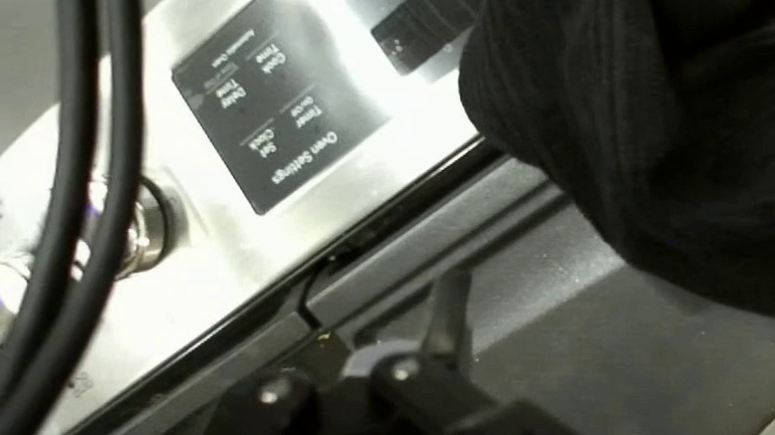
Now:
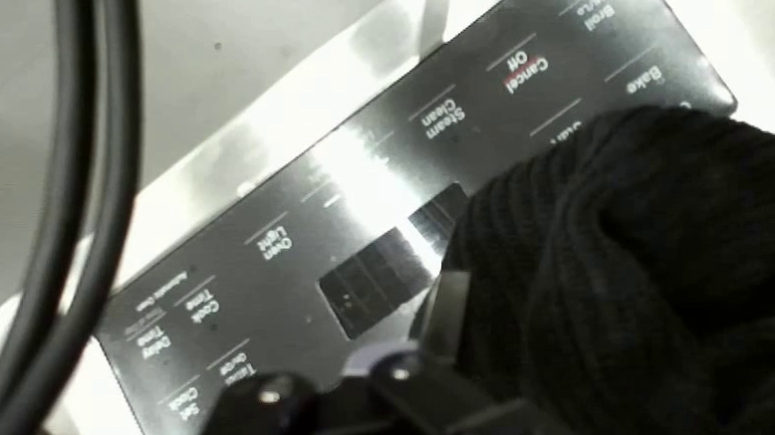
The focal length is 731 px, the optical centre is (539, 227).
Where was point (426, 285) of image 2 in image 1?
[470, 23]
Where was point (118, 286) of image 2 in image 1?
[193, 45]
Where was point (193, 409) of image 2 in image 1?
[271, 147]
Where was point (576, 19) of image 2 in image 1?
out of view
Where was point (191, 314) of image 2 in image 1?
[262, 66]
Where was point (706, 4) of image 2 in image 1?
out of view
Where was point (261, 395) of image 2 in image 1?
on the gripper
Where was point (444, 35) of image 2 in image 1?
out of view
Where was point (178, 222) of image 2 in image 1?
out of view
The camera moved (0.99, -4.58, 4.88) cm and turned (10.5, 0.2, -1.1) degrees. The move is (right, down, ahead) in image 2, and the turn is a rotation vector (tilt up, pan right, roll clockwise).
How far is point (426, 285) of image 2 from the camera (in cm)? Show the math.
Same point in image 1: (470, 23)
Lens distortion: small
Corrected for the turn = (470, 23) rotated by (-10.5, -0.2, 1.1) degrees = (472, 161)
Shift in y = 161 - 285 = -124 px
Pixels from centre = 161 - 227 = -66 px
Depth = (focal length × move down - pixels from centre × move ahead) / shift = (731 × (-4.58) - (-66) × 4.88) / (-124) = (-3347.98 - (-322.08)) / (-124) = -3025.9 / (-124) = 24.4 cm
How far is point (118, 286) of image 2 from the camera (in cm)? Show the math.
Same point in image 1: (193, 45)
Lens distortion: small
Corrected for the turn = (193, 45) rotated by (-10.5, -0.2, 1.1) degrees = (202, 176)
Shift in y = 176 - 286 = -110 px
Pixels from centre = 176 - 227 = -51 px
Depth = (focal length × move down - pixels from centre × move ahead) / shift = (731 × (-4.58) - (-51) × 4.88) / (-110) = (-3347.98 - (-248.88)) / (-110) = -3099.1 / (-110) = 28.2 cm
